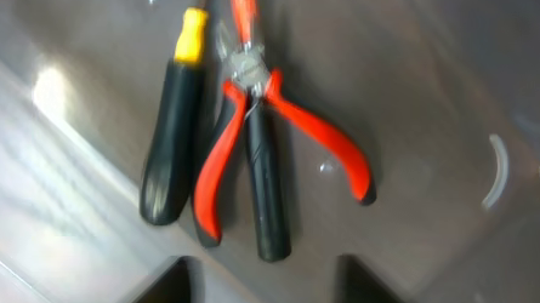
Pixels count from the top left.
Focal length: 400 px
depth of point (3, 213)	19.7 centimeters
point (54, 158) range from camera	19.3 centimeters
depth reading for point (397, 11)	19.1 centimeters
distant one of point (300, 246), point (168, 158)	point (300, 246)
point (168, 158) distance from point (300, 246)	8.5 centimeters
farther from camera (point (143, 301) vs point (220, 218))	point (220, 218)
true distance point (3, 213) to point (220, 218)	11.1 centimeters
